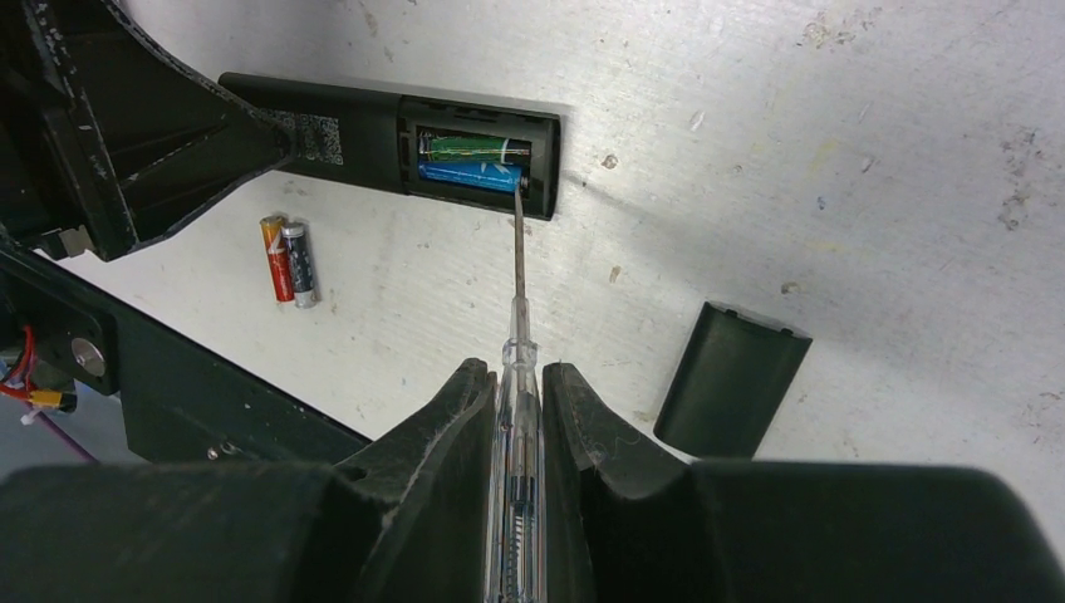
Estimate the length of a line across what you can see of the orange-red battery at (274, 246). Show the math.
Actual size: about 4.4 cm
Edge pixels: (271, 216), (282, 302)
Size in pixels = sqrt((282 - 271)^2 + (302 - 216)^2) = 87 px
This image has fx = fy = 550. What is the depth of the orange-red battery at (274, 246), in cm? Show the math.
Depth = focal length * actual size / size in pixels = 550 * 4.4 / 87 = 27.8 cm
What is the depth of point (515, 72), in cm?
19.7
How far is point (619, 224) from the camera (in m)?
0.21
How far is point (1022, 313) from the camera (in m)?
0.17
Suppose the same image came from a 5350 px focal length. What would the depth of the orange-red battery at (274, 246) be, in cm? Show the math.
Depth = focal length * actual size / size in pixels = 5350 * 4.4 / 87 = 270.6 cm
